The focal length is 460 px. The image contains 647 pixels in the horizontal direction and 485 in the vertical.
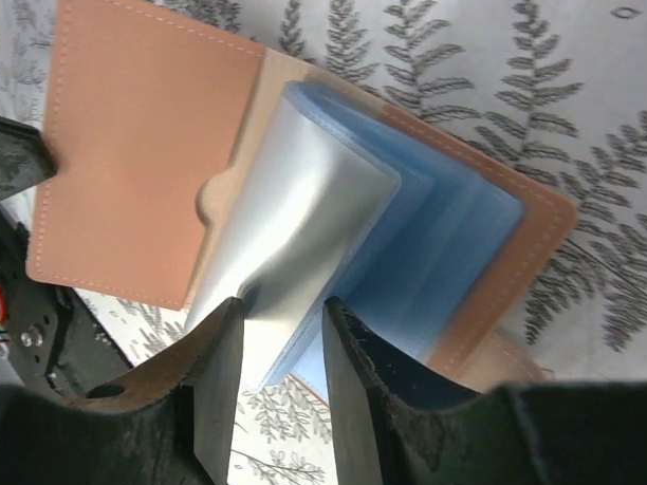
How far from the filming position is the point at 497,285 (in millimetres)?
128

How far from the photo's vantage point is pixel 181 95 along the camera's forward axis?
13.6 centimetres

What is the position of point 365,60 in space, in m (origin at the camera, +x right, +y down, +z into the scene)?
(0.012, -0.054, 0.138)

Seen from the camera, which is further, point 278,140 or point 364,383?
point 278,140

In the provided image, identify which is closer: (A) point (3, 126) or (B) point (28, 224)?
(A) point (3, 126)

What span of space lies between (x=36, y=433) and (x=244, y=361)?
0.415 feet

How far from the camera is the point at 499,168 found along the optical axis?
123 millimetres

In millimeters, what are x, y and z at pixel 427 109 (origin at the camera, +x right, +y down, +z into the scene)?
(29, -37, 132)

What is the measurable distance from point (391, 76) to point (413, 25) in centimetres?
1.4

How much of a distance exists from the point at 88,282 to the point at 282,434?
0.329 ft

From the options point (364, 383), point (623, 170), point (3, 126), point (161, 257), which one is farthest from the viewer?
point (161, 257)

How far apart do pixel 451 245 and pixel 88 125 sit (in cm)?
11.3

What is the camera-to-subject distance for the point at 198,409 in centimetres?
7.2

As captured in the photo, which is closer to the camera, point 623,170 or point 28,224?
point 623,170

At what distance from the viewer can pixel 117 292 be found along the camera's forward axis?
16.6 centimetres

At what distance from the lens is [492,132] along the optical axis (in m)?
0.125

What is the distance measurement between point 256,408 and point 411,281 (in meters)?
0.103

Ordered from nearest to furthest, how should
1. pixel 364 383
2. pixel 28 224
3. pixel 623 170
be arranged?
pixel 364 383 → pixel 623 170 → pixel 28 224

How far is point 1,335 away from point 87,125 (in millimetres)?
265

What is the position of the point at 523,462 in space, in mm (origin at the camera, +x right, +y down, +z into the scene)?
(13, 15, 31)

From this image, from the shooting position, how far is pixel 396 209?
4.77 inches

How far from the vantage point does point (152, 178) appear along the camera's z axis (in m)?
0.147

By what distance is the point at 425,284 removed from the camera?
0.131m
